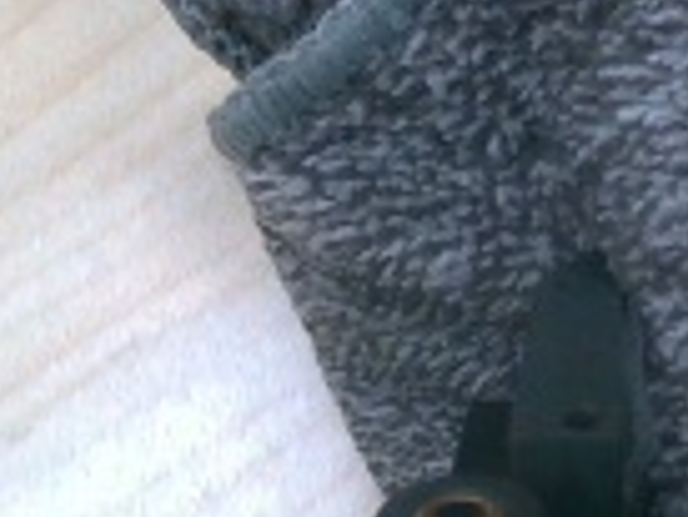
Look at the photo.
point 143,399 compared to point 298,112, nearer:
point 298,112
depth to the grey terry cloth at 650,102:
8.3 cm
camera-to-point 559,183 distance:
8.9 cm
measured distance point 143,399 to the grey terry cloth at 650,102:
7.3 cm
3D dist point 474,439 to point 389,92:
2.9 cm
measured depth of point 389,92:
9.1 cm
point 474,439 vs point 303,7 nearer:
point 474,439
